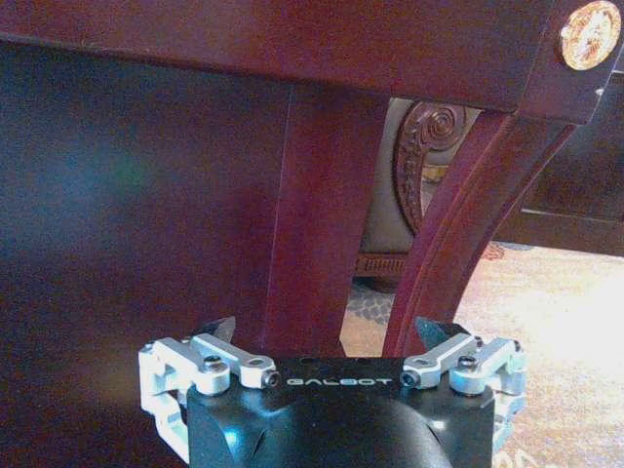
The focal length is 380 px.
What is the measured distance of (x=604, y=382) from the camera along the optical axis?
101.3 cm

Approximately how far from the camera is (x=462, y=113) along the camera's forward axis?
1.024 m

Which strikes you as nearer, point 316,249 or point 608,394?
point 316,249

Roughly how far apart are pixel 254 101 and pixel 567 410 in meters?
0.990

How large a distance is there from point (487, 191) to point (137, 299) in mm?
635

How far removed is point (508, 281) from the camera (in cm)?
145.4

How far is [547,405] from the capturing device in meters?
0.907

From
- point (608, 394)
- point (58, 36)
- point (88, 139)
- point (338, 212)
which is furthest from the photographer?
point (608, 394)

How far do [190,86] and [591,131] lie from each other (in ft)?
5.752

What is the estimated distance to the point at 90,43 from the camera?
21.6 centimetres

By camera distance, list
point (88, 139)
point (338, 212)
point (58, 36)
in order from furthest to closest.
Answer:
point (338, 212), point (88, 139), point (58, 36)

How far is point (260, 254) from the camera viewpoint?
0.740 meters

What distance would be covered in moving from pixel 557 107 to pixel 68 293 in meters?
0.756

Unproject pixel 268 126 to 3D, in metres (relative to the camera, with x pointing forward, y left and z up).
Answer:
(0.650, 0.067, 0.189)

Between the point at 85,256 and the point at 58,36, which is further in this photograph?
the point at 85,256

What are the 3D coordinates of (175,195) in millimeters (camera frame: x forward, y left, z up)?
(662, 231, 72)

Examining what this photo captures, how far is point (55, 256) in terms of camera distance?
65.1 centimetres

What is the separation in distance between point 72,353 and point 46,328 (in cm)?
6.6

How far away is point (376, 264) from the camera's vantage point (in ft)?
3.723

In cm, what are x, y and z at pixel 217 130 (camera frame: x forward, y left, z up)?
(63.6, 15.1, 17.8)

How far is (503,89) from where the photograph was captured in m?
0.270

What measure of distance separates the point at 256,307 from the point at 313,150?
33.6 centimetres

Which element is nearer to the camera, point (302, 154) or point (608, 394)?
point (302, 154)
